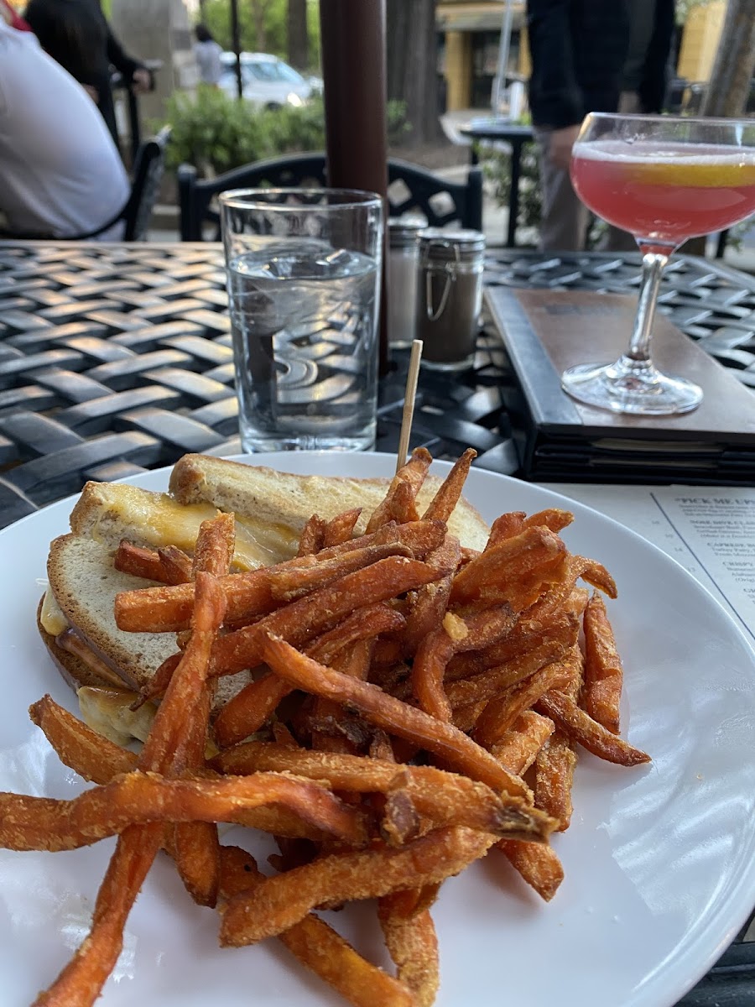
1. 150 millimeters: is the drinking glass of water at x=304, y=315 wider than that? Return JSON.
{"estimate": false}
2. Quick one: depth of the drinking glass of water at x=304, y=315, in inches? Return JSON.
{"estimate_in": 18}
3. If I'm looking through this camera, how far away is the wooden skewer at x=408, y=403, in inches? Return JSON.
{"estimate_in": 14}
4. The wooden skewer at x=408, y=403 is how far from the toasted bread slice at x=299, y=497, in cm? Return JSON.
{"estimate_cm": 5}
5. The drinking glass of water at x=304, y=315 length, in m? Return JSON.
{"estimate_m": 0.12}
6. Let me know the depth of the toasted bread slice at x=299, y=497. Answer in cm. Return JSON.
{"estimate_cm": 37}
